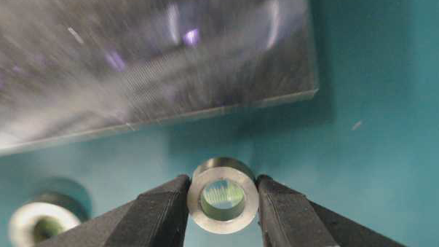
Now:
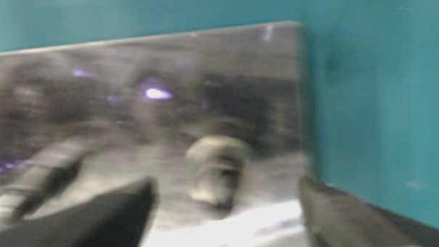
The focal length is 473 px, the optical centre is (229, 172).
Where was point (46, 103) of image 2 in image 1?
out of view
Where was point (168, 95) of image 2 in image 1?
out of view
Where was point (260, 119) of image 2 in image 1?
out of view
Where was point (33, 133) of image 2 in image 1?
out of view
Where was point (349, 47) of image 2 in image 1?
out of view
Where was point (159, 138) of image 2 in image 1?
out of view
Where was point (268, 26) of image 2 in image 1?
out of view
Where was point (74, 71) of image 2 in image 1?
out of view
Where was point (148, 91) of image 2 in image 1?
out of view
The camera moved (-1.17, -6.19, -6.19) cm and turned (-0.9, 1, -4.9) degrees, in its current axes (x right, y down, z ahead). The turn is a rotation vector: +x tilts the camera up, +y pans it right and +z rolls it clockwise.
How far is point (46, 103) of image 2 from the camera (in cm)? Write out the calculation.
In image 1: out of view, so can't triangulate
Depth ≈ 18.9 cm
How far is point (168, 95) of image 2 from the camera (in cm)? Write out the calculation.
In image 1: out of view, so can't triangulate
Depth ≈ 18.9 cm
